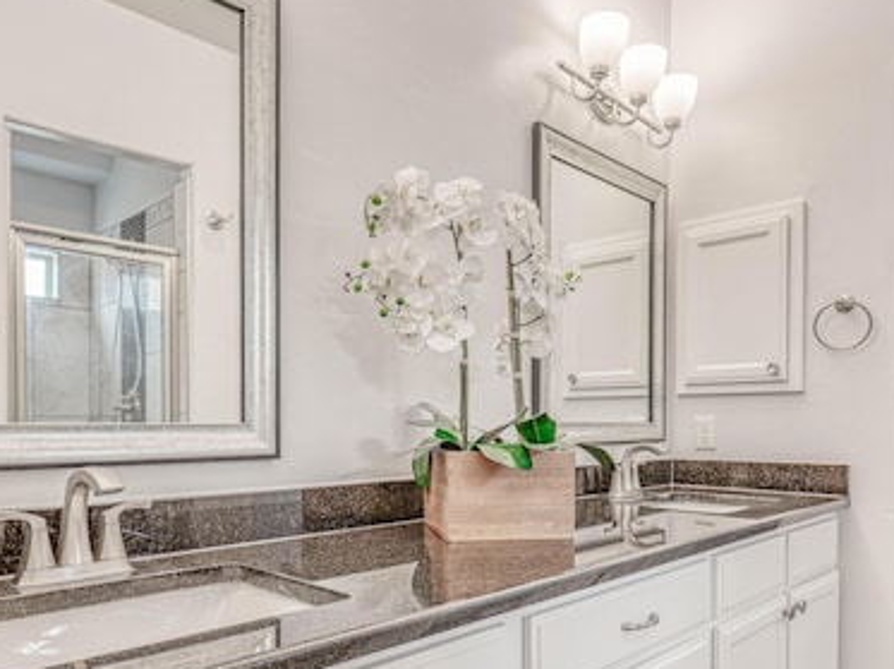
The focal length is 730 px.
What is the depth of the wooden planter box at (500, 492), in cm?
131.2
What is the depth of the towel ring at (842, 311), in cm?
205.3
